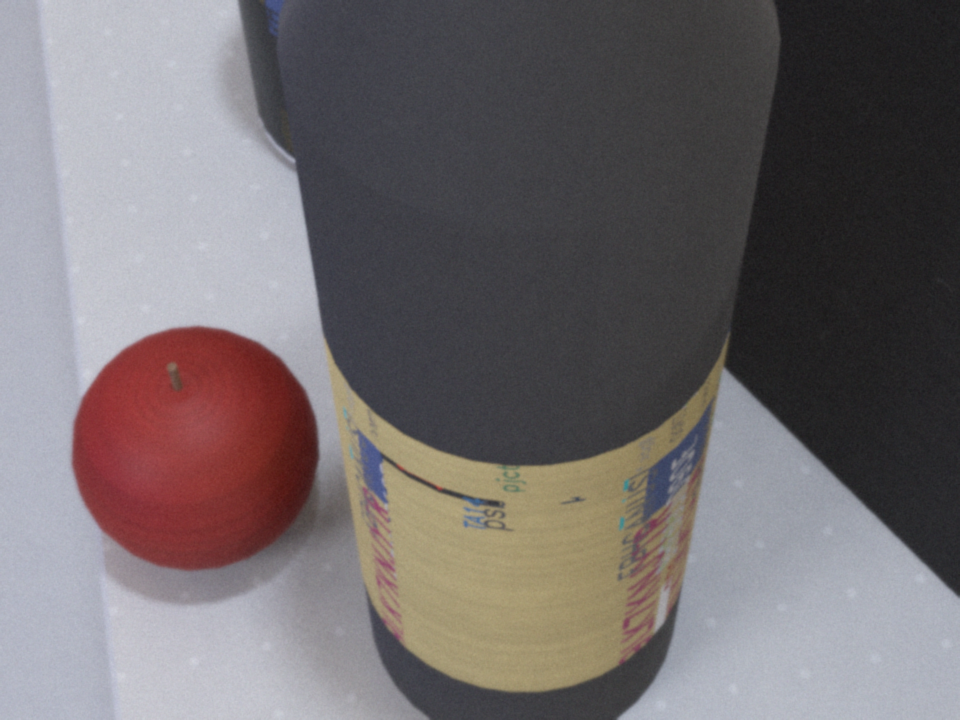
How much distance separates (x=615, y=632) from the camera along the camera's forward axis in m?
0.42

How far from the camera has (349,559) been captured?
0.51 metres

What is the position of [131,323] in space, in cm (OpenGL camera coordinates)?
(-11.2, 1.2, -55.3)

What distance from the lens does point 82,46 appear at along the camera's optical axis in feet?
2.03

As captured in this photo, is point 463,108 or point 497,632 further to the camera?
point 497,632

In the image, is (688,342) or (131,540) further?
(131,540)

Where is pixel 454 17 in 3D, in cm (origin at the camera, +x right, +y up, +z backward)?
(-0.4, 5.2, -26.4)

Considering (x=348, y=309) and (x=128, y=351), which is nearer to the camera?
(x=348, y=309)

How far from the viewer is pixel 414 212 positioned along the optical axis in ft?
0.93

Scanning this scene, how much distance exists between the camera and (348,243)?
30.5 centimetres

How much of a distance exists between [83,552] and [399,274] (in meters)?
1.03

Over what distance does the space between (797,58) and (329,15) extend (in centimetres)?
17.0

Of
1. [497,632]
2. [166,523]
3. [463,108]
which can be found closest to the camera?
[463,108]

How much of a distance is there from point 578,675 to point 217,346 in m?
0.13

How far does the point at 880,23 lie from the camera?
0.38m

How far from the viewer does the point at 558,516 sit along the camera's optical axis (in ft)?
1.19

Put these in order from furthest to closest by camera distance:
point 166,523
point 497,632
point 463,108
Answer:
point 166,523 → point 497,632 → point 463,108

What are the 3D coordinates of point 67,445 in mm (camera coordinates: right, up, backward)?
(-318, -66, -1329)

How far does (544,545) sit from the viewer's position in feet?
1.22

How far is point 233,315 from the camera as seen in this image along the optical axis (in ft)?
1.82

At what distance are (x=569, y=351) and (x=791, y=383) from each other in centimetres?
21.3

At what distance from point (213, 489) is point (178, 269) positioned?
0.13m

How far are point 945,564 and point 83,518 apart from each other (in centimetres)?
91.3
